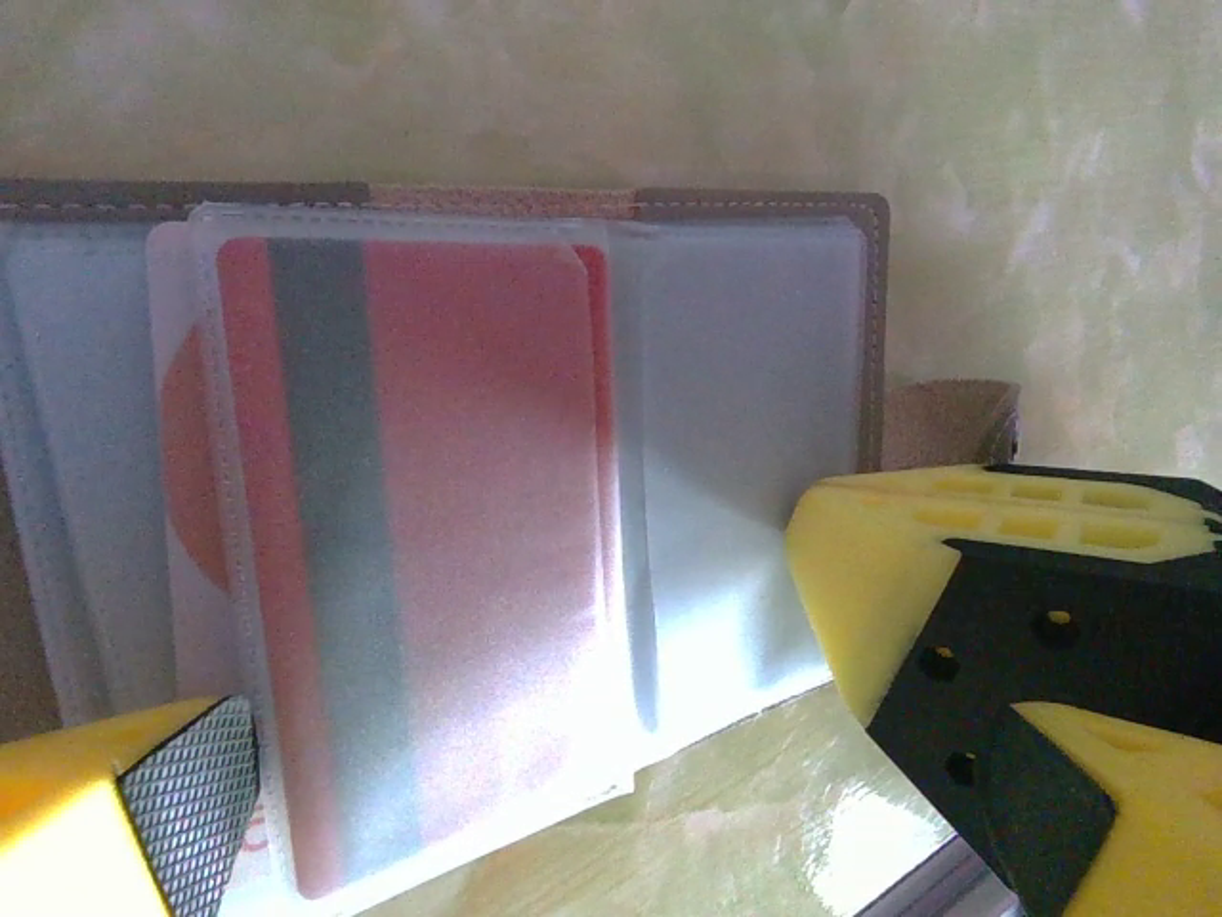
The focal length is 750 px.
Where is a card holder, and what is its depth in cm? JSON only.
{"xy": [764, 383], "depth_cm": 13.8}
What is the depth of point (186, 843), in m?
0.079
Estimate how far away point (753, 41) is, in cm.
13.6
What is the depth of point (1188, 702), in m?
0.098
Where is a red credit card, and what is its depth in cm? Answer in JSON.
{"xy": [440, 554], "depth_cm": 10.6}
